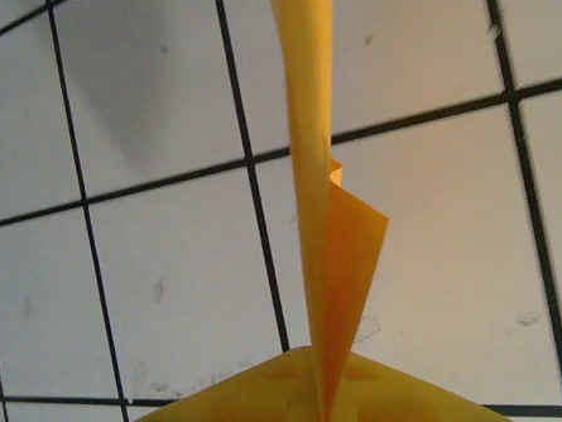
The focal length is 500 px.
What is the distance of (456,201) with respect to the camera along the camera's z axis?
6.41 inches

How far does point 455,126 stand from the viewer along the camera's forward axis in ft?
0.526

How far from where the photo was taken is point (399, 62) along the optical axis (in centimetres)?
16.7

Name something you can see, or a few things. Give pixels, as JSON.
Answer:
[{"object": "orange-yellow paper", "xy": [310, 139]}]

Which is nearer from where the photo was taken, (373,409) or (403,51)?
(373,409)

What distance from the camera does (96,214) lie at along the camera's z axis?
0.249 meters

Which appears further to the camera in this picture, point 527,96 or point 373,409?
point 527,96

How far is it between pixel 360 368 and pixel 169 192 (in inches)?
6.32

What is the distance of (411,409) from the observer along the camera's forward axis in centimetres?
7.1

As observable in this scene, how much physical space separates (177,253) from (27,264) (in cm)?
10.8

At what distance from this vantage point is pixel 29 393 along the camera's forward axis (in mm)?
292

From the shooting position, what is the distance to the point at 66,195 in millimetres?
259

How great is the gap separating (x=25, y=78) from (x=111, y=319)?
133 millimetres

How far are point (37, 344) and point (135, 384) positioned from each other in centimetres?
7.4

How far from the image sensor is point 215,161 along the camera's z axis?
21.0 cm

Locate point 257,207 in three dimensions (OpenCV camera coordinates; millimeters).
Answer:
(-9, -1, 202)

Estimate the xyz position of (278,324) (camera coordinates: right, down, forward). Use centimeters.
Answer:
(-0.1, 4.5, 20.3)

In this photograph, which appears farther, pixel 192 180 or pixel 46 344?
pixel 46 344
